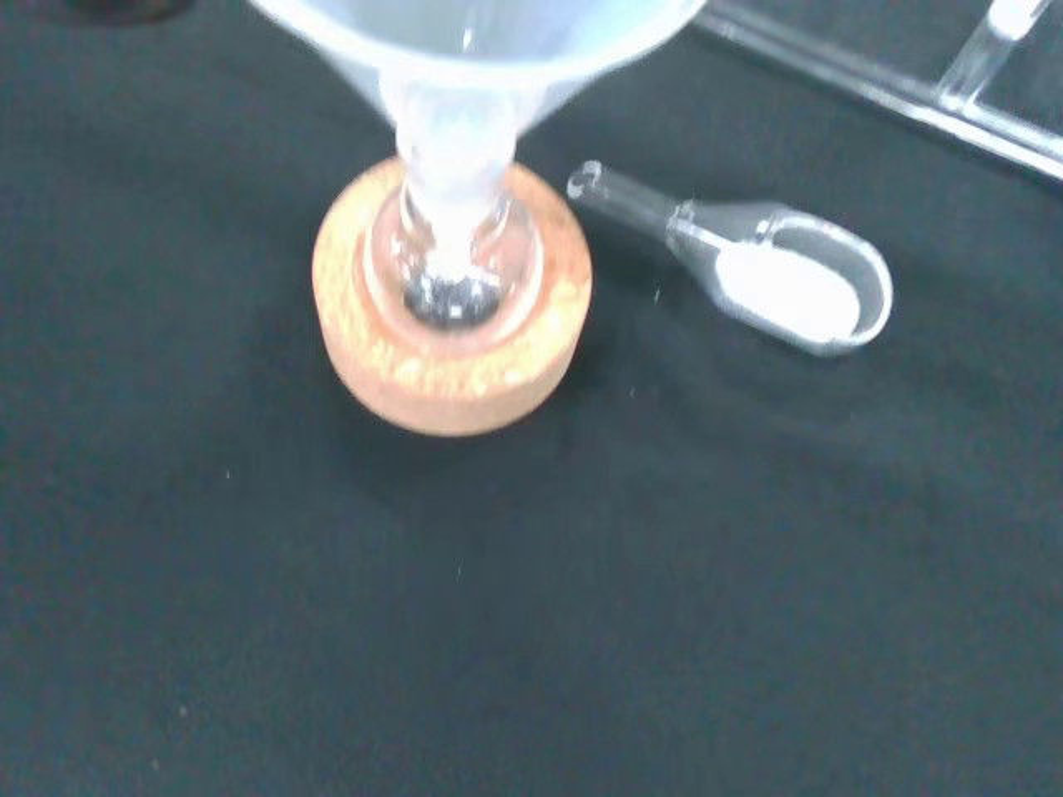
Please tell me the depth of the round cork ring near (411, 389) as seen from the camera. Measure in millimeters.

About 274 millimetres.

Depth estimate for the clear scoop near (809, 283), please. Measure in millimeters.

Roughly 322 millimetres from the viewpoint.

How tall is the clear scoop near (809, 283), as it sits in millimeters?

It's 24 millimetres tall.

